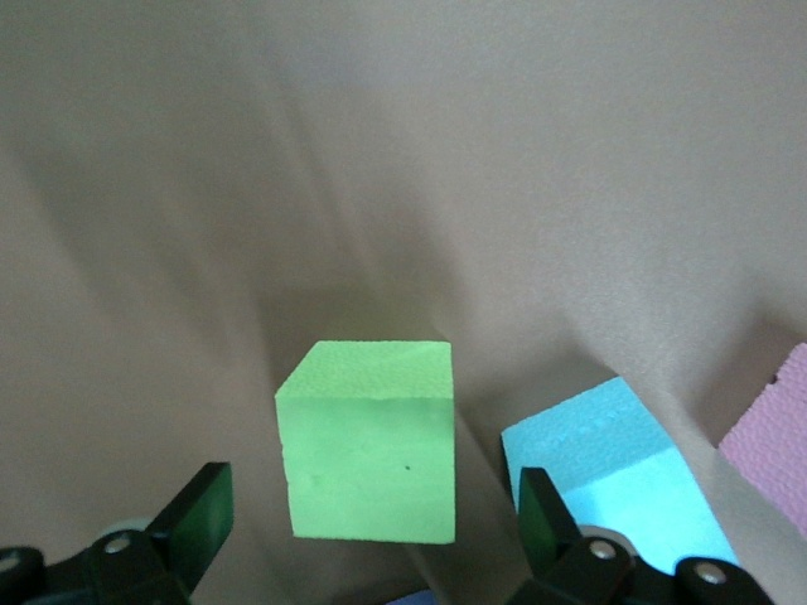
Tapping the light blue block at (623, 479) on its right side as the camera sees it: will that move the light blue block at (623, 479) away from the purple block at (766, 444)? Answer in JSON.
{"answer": "yes"}
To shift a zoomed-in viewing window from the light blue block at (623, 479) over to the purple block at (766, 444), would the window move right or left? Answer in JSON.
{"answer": "right"}
